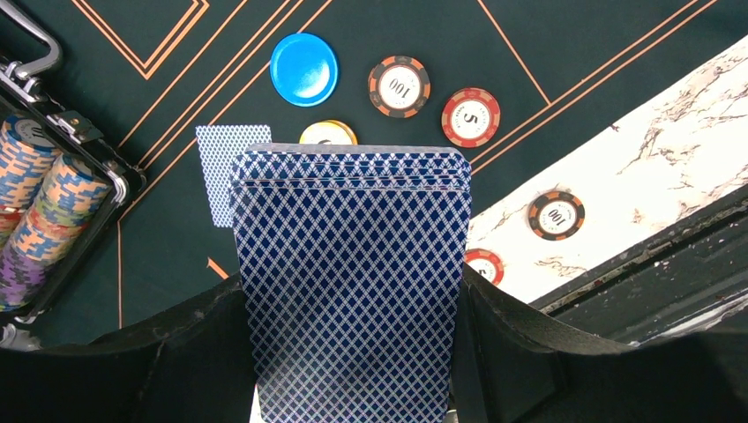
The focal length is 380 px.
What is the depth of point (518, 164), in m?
0.286
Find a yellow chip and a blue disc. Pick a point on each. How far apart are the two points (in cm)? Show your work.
Yellow chip: at (328, 133), depth ≈ 27.9 cm
Blue disc: at (303, 69), depth ≈ 27.3 cm
Gap across the image ≈ 4.8 cm
Depth gap = 27.9 - 27.3 = 0.6 cm
Distance = √(gap across the image² + depth gap²) = √(4.8² + 0.6²) = 4.8 cm
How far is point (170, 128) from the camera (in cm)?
30.8
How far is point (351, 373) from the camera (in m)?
0.121
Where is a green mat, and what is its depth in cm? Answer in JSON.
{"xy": [547, 53], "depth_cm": 25.5}
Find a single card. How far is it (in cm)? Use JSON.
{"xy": [218, 172], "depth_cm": 31.7}
